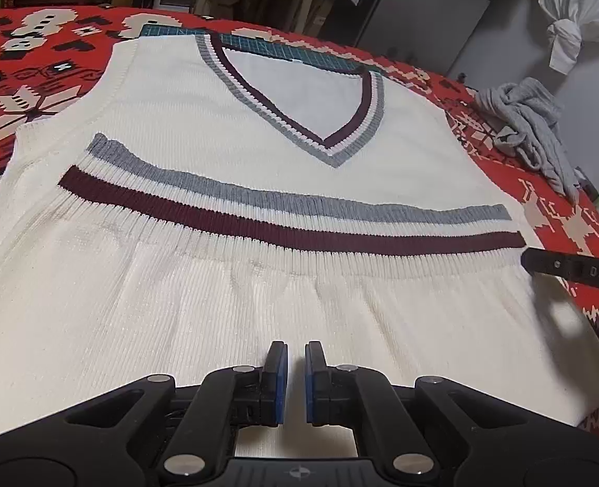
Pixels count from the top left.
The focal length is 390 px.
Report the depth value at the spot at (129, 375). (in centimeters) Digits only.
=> 14.1
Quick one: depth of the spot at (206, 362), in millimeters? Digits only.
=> 158
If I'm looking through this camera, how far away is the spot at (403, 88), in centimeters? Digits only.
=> 42.1
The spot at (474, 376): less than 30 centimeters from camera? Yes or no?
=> yes
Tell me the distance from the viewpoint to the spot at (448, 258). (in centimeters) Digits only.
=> 24.8
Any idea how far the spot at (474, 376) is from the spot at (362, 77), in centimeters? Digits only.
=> 34.1
